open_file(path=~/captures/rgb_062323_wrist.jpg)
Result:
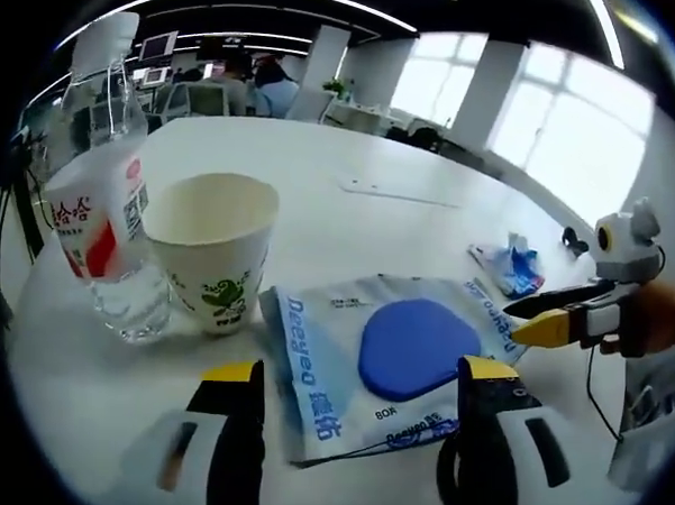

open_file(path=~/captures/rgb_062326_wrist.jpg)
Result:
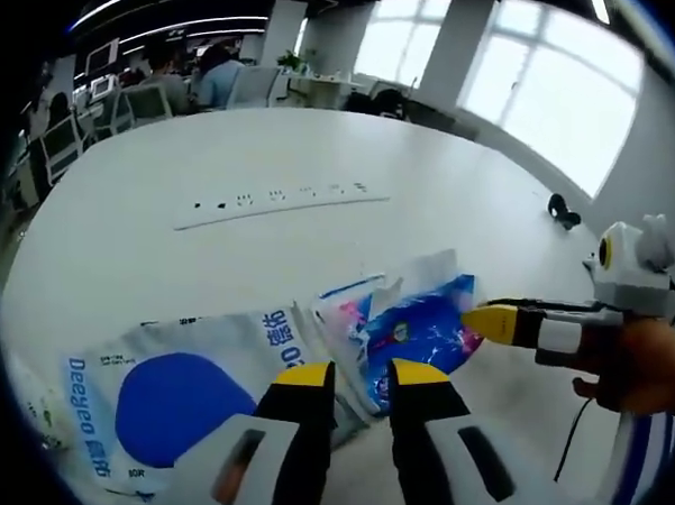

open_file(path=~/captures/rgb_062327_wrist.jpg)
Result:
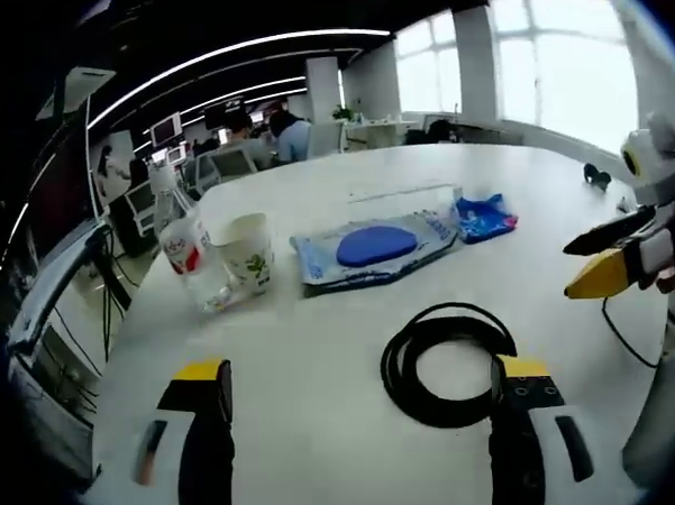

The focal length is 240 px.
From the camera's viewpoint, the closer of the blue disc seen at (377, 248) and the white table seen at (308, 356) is the white table.
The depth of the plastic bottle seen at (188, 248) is 8.4 in.
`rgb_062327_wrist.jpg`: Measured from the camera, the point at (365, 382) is 6.6 in away.
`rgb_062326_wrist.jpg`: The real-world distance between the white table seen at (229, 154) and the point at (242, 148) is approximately 1.3 in.
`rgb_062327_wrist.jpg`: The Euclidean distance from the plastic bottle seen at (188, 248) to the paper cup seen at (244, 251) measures 2.5 in.
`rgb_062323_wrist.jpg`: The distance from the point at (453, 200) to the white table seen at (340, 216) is 13.2 in.
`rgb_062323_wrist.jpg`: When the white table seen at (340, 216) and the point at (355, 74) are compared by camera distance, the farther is the point at (355, 74).
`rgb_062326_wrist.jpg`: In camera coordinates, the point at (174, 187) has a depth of 10.7 in.
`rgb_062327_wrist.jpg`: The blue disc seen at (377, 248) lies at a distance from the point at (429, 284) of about 3.2 in.
